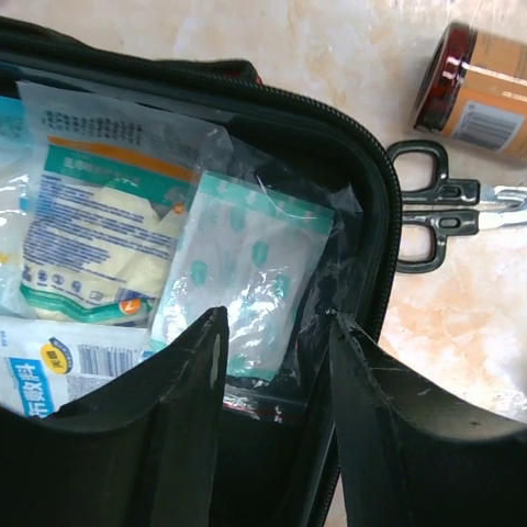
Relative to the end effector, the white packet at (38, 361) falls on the left.
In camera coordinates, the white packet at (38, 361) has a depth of 23.8 cm.
